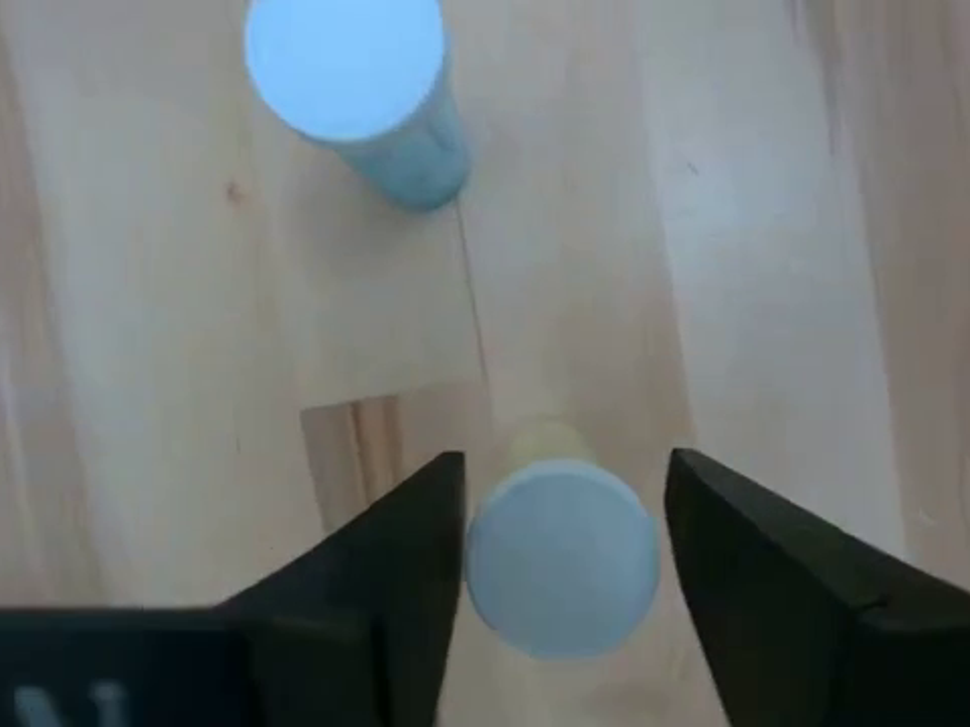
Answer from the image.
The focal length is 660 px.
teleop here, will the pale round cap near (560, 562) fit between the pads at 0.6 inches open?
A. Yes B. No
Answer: B
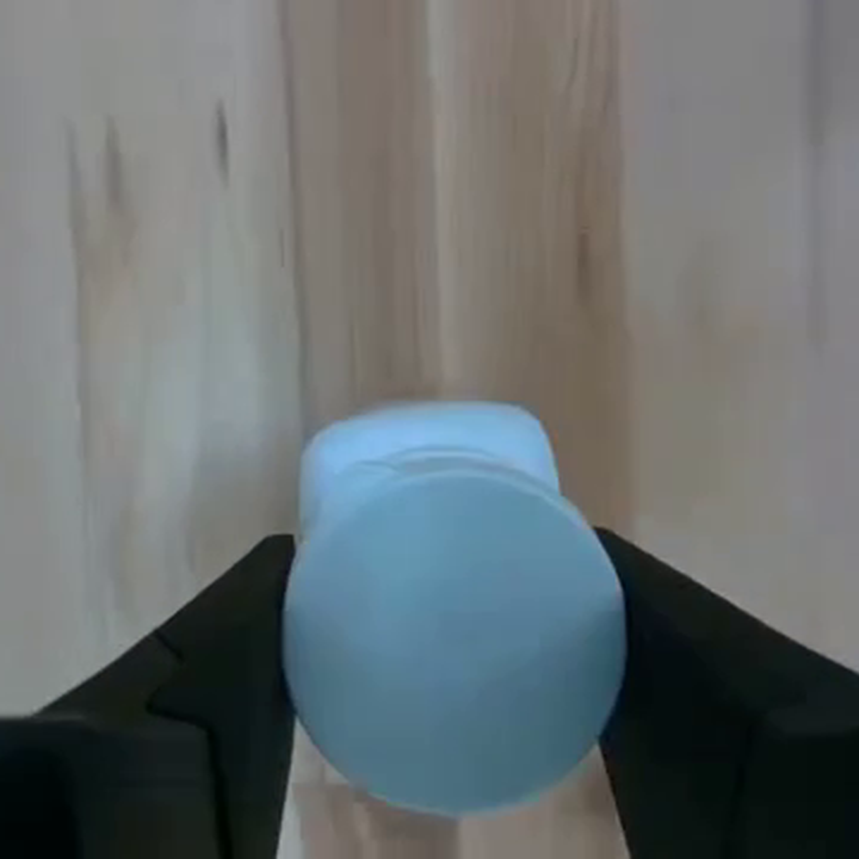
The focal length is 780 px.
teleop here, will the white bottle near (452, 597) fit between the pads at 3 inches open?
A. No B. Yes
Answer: B
